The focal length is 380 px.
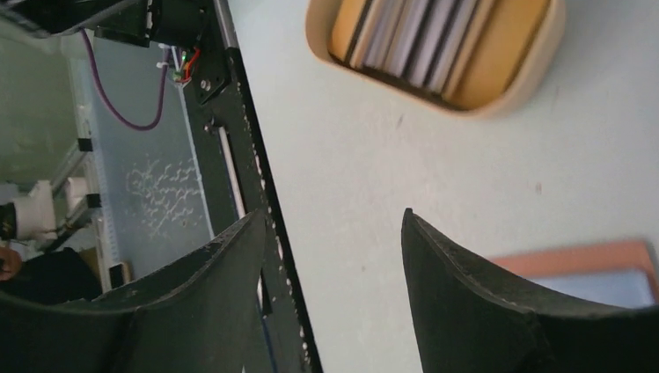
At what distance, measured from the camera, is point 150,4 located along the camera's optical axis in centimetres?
42.7

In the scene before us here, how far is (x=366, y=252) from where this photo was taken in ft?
1.116

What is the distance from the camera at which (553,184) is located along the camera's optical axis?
23.8cm

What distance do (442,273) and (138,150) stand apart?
2.161 feet

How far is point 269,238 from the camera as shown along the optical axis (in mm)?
426

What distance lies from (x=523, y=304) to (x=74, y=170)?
38.86 inches

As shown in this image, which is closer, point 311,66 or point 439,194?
point 439,194

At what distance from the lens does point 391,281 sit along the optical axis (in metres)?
0.324

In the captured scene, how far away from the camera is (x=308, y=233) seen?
388 mm

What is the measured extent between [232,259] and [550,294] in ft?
0.248

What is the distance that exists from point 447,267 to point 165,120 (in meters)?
0.566

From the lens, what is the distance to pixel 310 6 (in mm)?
312

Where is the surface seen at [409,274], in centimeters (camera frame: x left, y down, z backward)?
(-2.8, 3.1, -13.4)

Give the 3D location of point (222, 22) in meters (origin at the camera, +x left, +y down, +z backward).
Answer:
(0.131, -0.201, -0.460)

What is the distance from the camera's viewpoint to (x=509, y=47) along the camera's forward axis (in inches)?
9.23

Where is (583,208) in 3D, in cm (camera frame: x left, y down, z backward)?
(-15.5, 1.3, -22.7)

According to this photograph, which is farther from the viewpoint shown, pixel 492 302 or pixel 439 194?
pixel 439 194

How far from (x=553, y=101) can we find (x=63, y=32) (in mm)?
278

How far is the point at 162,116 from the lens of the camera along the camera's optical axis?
0.580 metres

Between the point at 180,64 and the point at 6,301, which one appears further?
the point at 180,64

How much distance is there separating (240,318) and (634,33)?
0.251 meters

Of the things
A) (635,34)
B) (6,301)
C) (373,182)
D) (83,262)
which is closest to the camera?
(6,301)

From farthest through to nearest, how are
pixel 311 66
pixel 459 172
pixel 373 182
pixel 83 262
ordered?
pixel 83 262
pixel 311 66
pixel 373 182
pixel 459 172
